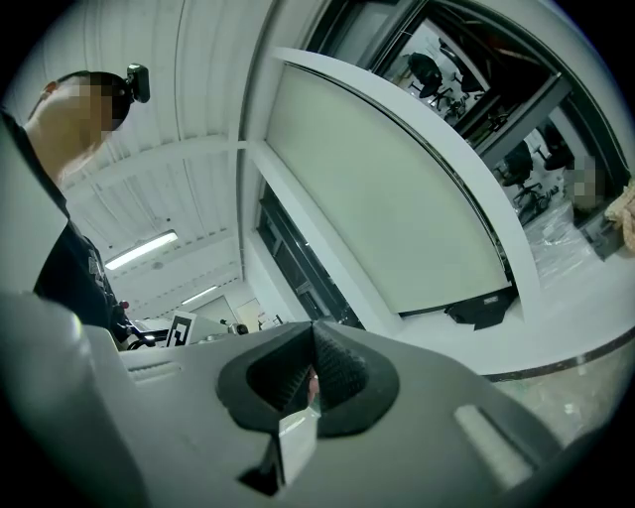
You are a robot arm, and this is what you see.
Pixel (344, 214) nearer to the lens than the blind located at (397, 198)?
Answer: no
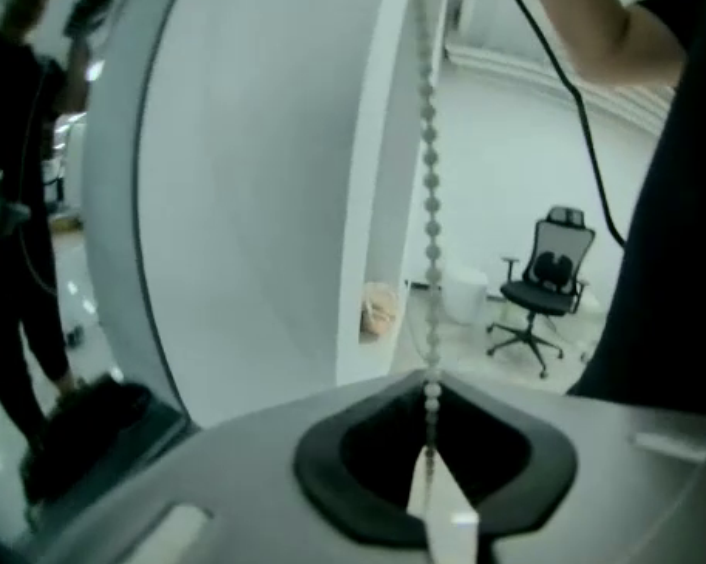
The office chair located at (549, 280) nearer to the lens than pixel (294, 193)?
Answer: no
